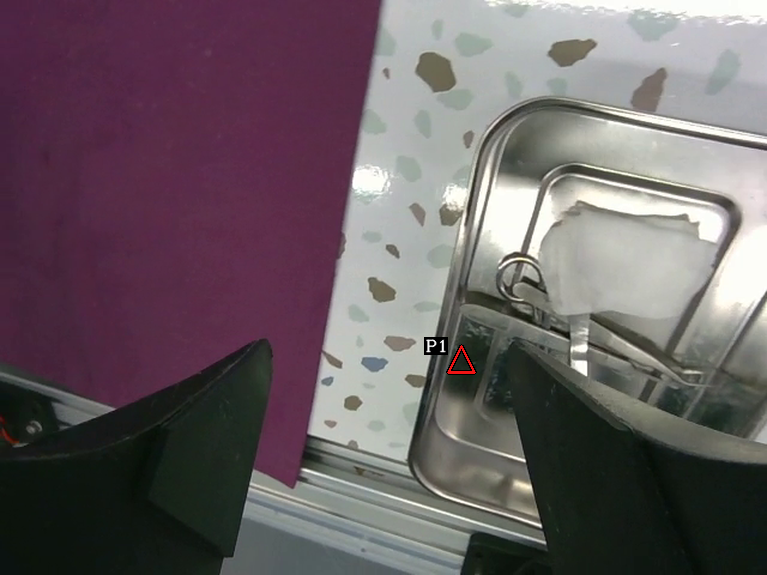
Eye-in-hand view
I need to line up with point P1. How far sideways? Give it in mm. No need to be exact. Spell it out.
Right: forty-five millimetres
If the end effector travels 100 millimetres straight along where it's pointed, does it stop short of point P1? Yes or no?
No
